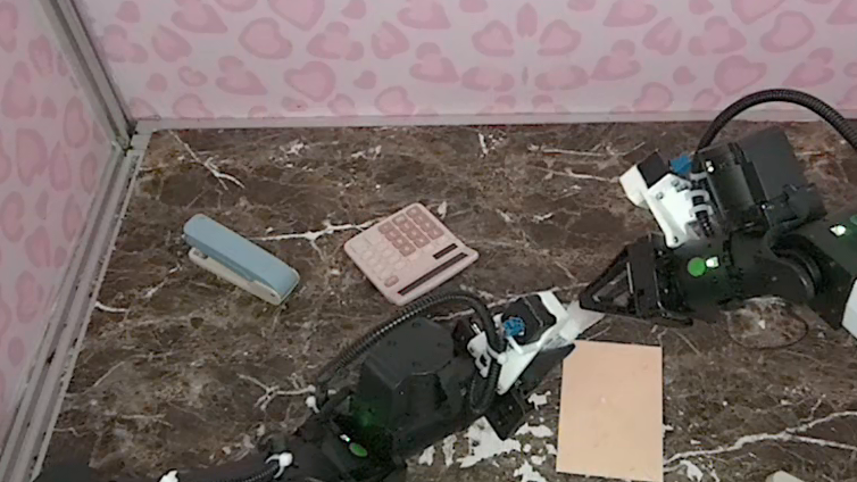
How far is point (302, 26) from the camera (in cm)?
114.8
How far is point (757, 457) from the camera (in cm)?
91.1
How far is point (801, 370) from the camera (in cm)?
97.9
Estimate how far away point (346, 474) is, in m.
0.618
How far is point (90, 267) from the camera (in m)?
1.109
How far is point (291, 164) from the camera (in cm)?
118.8
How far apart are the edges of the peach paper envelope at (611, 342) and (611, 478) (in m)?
0.158
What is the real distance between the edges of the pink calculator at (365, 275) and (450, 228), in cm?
12.0
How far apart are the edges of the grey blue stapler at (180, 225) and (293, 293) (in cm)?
16.6
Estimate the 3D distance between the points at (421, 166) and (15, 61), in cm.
51.7
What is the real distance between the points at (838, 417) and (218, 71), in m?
0.914
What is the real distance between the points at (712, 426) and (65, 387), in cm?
73.6
